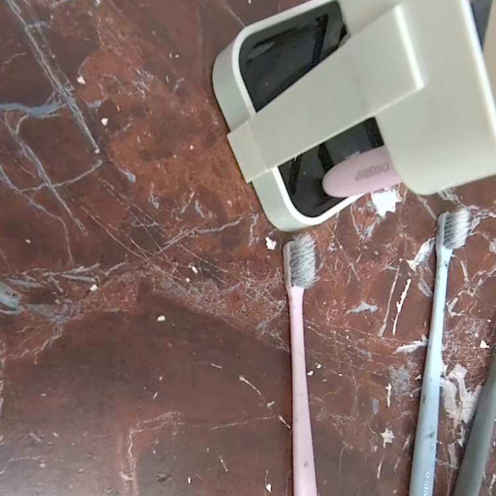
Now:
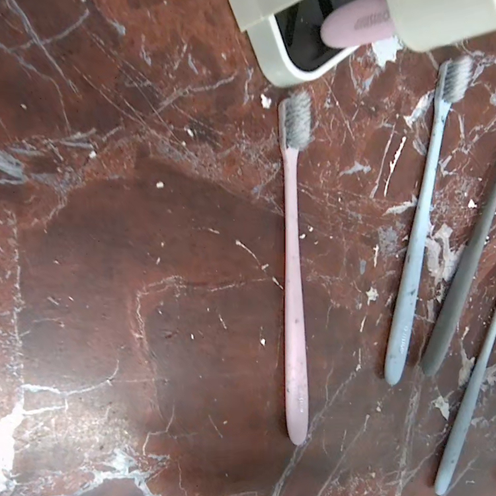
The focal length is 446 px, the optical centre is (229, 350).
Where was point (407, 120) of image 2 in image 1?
[411, 263]
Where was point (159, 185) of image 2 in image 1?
[161, 319]
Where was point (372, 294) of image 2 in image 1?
[387, 436]
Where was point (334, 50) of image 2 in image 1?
[336, 199]
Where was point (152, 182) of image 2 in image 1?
[153, 315]
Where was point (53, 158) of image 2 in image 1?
[52, 290]
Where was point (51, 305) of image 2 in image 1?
[33, 441]
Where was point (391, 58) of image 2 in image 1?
[391, 209]
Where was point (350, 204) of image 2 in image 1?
[358, 342]
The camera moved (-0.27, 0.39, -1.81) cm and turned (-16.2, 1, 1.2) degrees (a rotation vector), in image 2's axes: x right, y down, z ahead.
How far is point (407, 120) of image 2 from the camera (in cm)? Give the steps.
Same point in image 1: (411, 263)
Lens distortion: small, but non-square pixels can throw off triangulation
Estimated depth ≈ 25.5 cm
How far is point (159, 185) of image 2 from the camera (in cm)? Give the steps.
Same point in image 1: (161, 319)
Lens distortion: small, but non-square pixels can throw off triangulation
Estimated depth ≈ 20.1 cm
